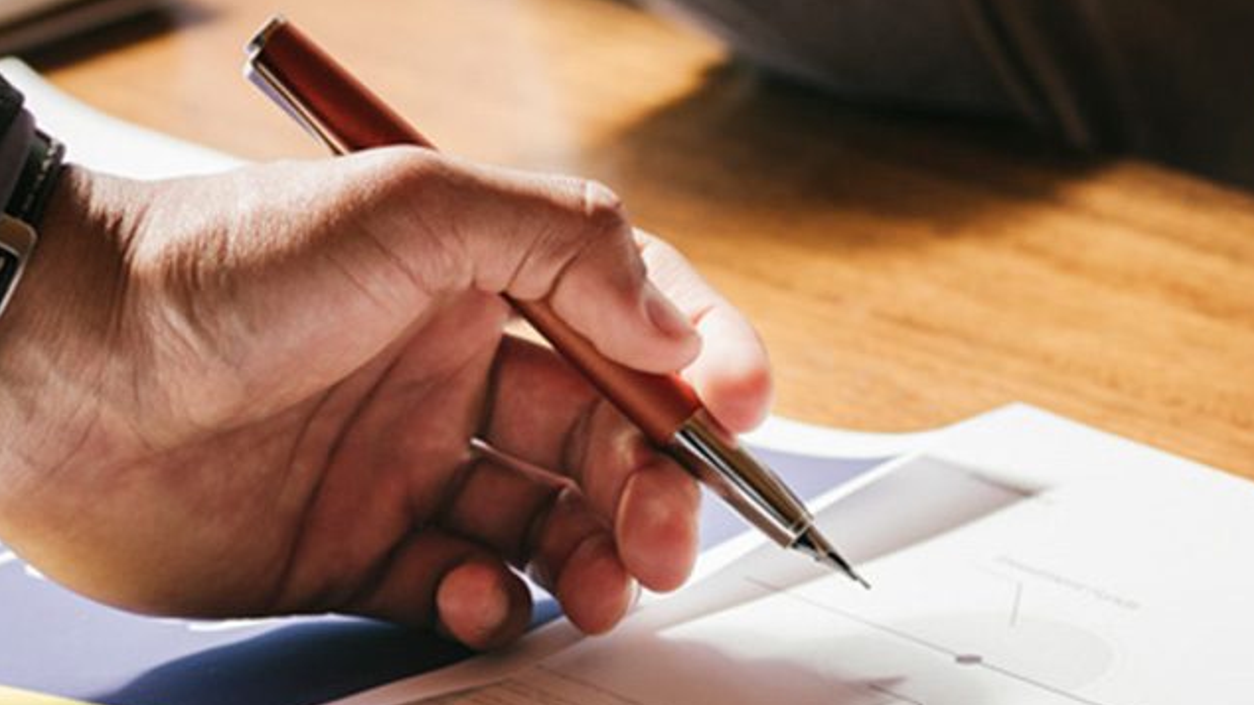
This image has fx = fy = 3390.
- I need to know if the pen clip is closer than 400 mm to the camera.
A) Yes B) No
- B)
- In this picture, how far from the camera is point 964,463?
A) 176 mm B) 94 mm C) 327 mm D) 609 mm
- D)
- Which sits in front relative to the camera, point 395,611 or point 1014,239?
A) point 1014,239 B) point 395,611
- B)
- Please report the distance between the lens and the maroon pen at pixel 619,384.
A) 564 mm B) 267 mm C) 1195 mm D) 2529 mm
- A)
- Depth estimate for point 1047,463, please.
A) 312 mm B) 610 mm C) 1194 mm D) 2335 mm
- B)
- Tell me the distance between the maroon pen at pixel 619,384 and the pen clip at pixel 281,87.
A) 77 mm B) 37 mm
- A)
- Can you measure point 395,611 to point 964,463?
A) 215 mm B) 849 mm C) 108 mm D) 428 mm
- C)
